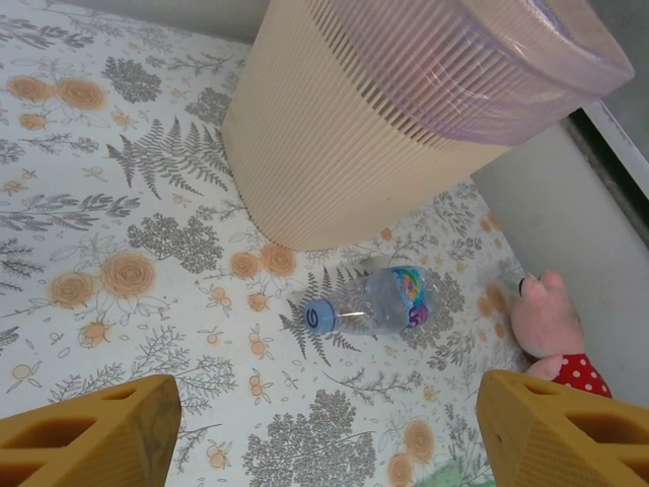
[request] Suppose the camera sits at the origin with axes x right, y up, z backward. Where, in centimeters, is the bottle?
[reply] 7.9, -5.8, -41.4
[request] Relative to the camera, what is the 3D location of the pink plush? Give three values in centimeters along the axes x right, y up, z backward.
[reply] 30.1, -10.7, -52.8
